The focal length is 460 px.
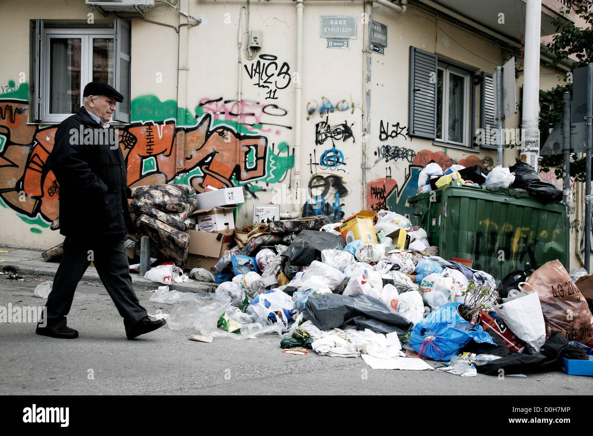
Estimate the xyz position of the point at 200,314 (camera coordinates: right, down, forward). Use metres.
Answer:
(-0.88, 0.88, 4.23)

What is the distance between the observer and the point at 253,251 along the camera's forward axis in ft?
19.6

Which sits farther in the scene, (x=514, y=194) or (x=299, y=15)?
(x=299, y=15)

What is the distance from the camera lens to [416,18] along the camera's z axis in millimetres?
7852

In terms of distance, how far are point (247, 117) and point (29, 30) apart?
3680 mm

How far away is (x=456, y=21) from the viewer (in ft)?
27.8

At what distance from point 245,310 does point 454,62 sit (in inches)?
255

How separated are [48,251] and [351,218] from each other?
13.3 feet

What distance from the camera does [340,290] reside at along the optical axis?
4562 millimetres

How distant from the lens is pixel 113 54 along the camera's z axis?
720 centimetres

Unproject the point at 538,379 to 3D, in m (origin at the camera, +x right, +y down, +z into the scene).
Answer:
(1.71, 1.14, 3.28)

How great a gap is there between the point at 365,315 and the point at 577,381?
5.27 ft

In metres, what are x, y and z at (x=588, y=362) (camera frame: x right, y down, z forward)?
(2.14, 1.06, 3.40)

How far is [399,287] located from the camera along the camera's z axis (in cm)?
456

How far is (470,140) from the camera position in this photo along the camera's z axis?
29.5ft

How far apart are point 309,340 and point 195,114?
4.61m

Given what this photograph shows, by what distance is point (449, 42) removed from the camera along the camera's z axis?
27.5 ft

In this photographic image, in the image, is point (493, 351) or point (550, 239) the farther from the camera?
point (550, 239)

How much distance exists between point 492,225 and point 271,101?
3676mm

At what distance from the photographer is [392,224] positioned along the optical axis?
597 cm
